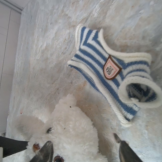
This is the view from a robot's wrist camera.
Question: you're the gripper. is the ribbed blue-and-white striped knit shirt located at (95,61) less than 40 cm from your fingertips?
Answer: Yes

